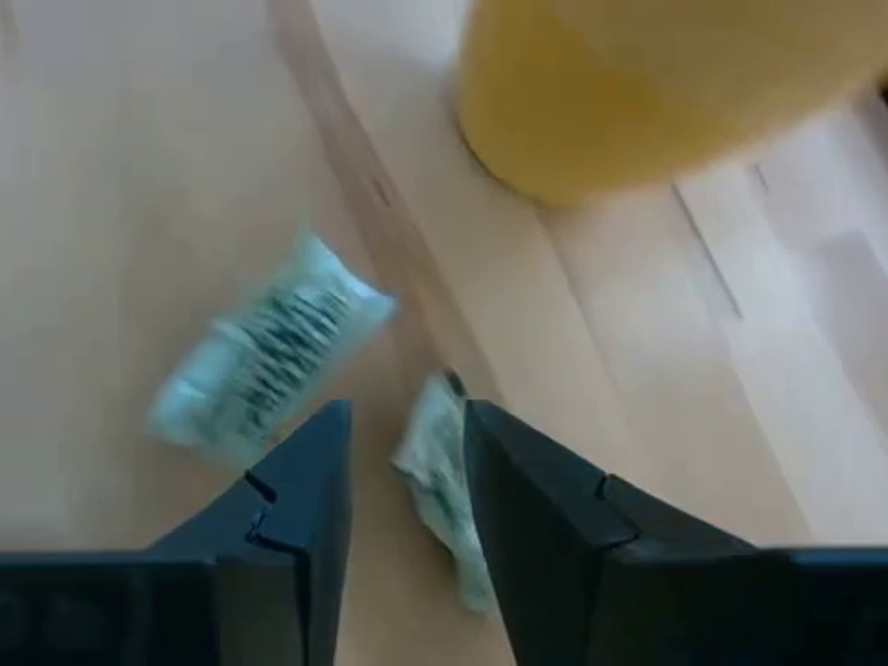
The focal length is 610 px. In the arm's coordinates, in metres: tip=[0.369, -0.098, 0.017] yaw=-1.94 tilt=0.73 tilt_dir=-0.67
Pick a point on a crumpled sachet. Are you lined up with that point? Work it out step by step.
Crumpled sachet: pixel (435, 485)
Spot straight below the gripper: (377, 454)
Offset right in the picture ≈ 0.010 m
Offset up in the picture ≈ -0.008 m
Picture right, in the arm's axes = (cos(yaw), sin(yaw)) = (cos(-1.94), sin(-1.94)) = (-0.361, -0.933)
Picture up, in the arm's axes = (-sin(yaw), cos(yaw)) = (0.933, -0.361)
Move = offset right * picture right + offset up * picture up = 0.010 * (-0.361, -0.933) + (-0.008) * (0.933, -0.361) = (-0.011, -0.006) m
New position = tip + move = (0.369, -0.098) + (-0.011, -0.006) = (0.358, -0.104) m
Distance to move = sqrt((-0.011)^2 + (-0.006)^2) = 0.013 m
Lined up (within 0.02 m)? 0.013 < 0.02, so yes
